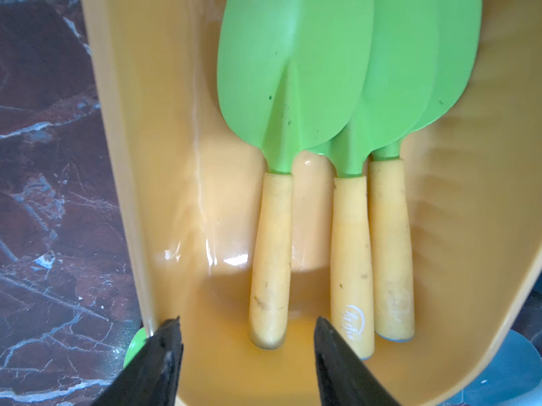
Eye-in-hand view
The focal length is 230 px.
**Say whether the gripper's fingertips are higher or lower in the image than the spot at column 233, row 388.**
higher

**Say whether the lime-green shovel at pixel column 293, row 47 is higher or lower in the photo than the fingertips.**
higher

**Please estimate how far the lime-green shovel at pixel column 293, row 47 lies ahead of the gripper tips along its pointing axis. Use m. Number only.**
0.055

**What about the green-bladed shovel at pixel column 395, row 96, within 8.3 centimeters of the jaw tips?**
no

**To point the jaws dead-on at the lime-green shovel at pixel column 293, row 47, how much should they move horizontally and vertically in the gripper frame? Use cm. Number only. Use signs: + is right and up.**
[2.1, 10.0]

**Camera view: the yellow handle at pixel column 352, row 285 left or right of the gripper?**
right

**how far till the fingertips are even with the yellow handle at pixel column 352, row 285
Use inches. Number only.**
1.3

